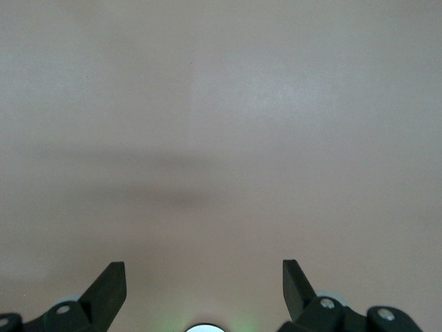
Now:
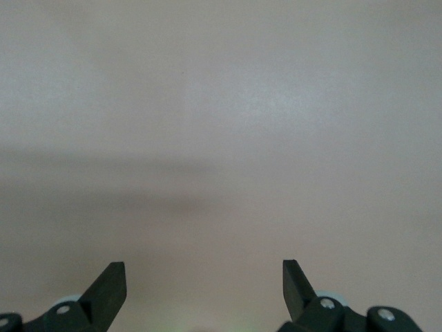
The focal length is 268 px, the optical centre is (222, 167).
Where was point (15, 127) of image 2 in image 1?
[25, 116]
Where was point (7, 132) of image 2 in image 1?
[17, 120]
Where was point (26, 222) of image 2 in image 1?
[36, 209]
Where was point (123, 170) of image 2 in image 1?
[131, 159]
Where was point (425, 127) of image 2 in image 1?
[431, 120]
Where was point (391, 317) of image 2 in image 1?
on the gripper
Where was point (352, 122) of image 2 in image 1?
[358, 114]
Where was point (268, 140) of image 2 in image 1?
[275, 131]
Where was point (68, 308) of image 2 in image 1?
on the gripper
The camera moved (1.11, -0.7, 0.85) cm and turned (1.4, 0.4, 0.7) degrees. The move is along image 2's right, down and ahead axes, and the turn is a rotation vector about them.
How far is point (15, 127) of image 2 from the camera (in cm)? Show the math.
Same point in image 1: (25, 116)
Lens distortion: small
Corrected for the turn = (25, 116) rotated by (-1.4, -0.4, -0.7) degrees = (22, 125)
Parallax in x = 22 - 15 = 7 px, too small to triangulate
Depth by eye ≈ 62.5 cm
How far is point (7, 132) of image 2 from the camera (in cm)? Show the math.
Same point in image 1: (17, 120)
Lens distortion: small
Corrected for the turn = (17, 120) rotated by (-1.4, -0.4, -0.7) degrees = (14, 129)
Parallax in x = 14 - 7 = 7 px, too small to triangulate
Depth by eye ≈ 62.7 cm
